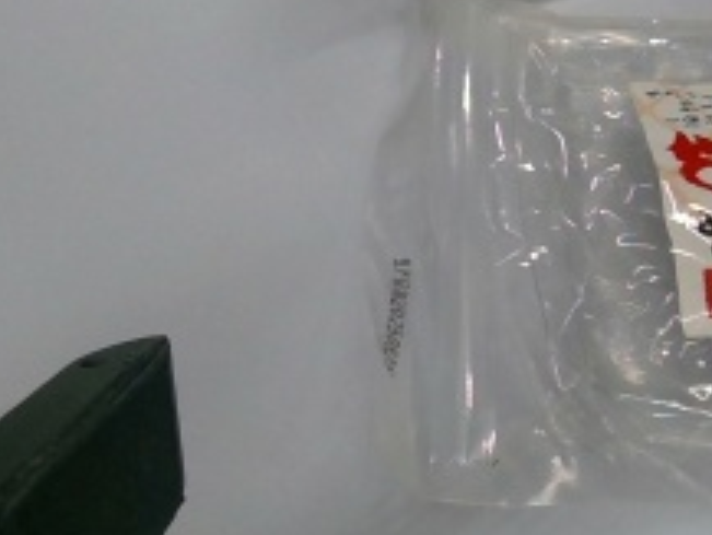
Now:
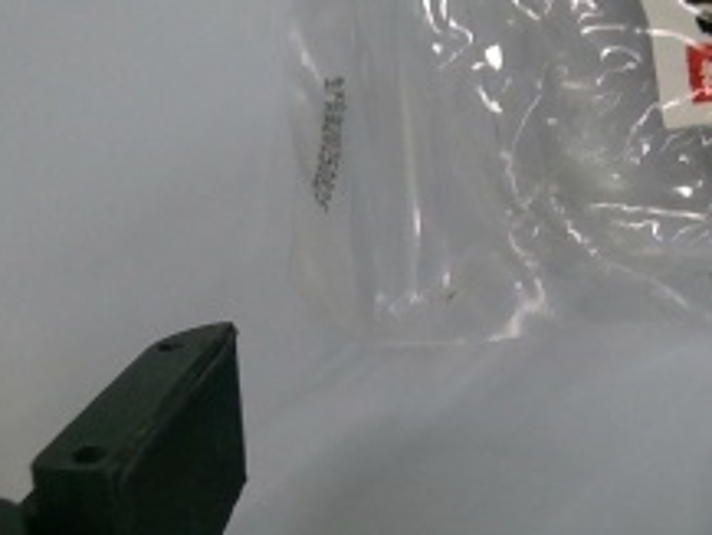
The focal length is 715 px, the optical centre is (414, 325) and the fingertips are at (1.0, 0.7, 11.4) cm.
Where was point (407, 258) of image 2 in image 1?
[459, 424]
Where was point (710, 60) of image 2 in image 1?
out of view
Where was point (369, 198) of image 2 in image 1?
[427, 365]
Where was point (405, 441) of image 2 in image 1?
out of view
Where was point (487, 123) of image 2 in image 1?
[536, 314]
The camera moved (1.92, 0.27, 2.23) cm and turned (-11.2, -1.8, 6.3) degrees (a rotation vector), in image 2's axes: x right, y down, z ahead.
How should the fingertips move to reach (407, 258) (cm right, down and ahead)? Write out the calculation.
In image 1: (459, 424)
Lens distortion: small
With the camera's turn undone = (459, 424) rotated by (11.2, 1.8, -6.3) degrees = (484, 277)
Shift in x = 484 - 407 = 77 px
Pixels from centre = 484 - 414 = 70 px
Depth = (focal length * move right - pixels from centre * move ahead) / shift = (715 * 1.92 - 70 * 2.23) / 77 = (1372.8 - 156.1) / 77 = 1216.7 / 77 = 15.8 cm
Right of the camera = (x - centre x) * depth / focal length = (407 - 414) * 15.8 / 715 = -0.2 cm
Down from the camera = (y - centre y) * depth / focal length = (258 - 325) * 15.8 / 715 = -1.5 cm
Offset = (right, down, depth) - fingertips = (-0.2, -1.5, 15.8) - (1.0, 0.7, 11.4) = (-1.2, -2.2, 4.4) cm
Between the fingers? no
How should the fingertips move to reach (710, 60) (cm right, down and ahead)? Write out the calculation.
In image 1: out of view, so can't triangulate
Estimated depth ~ 15.8 cm
Right of the camera = (x - centre x) * depth / focal length = (710 - 414) * 15.8 / 715 = 6.5 cm
Down from the camera = (y - centre y) * depth / focal length = (60 - 325) * 15.8 / 715 = -5.9 cm
Offset = (right, down, depth) - fingertips = (6.5, -5.9, 15.8) - (1.0, 0.7, 11.4) = (5.5, -6.6, 4.4) cm
Between the fingers? no
